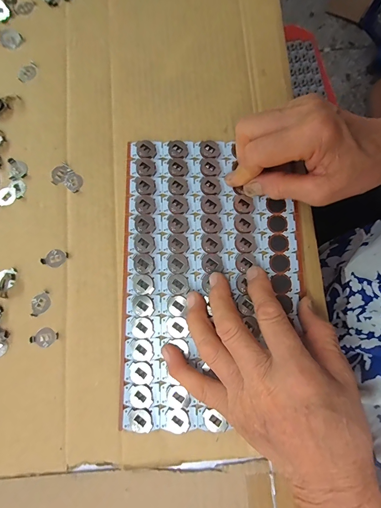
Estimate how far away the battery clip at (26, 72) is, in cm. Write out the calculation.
Endpoints: (18, 80), (37, 65)
Real span ≈ 2.4 cm
Apparent span = √((37 - 18)² + (80 - 65)²) = 24 px
Focal length ≈ 290 px
Distance = focal length · real span / apparent span = 290 · 2.4 / 24 = 29.0 cm
